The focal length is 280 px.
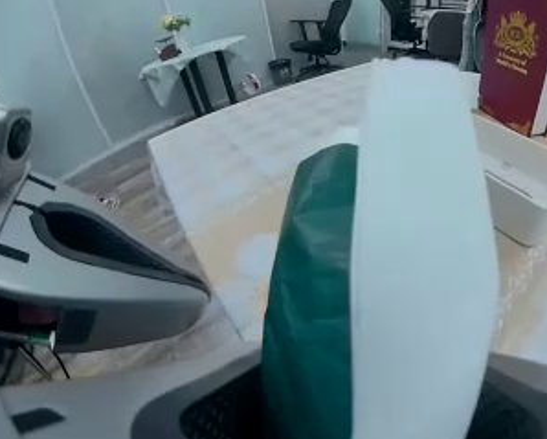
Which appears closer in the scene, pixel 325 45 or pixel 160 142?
pixel 160 142

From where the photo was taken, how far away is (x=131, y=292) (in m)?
0.116

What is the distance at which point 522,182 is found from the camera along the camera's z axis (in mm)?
261

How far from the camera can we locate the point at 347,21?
3.427 meters

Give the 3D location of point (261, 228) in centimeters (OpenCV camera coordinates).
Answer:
(-1.5, 1.1, 34.6)

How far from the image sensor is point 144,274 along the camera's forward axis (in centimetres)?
13.0

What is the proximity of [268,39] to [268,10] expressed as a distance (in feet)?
1.163

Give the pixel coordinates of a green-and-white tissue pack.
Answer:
(380, 280)

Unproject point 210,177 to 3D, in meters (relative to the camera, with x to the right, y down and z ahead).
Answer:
(-0.104, -0.068, 0.469)

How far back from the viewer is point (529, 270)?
191mm

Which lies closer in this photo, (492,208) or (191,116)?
(492,208)

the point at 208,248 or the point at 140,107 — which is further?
the point at 140,107

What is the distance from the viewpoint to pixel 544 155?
9.06 inches

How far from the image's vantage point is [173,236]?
1697 mm

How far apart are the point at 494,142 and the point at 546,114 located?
0.154m

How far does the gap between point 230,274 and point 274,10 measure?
145.79 inches

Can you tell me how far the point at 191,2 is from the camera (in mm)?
2616

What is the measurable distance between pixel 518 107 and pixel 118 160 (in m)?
3.260
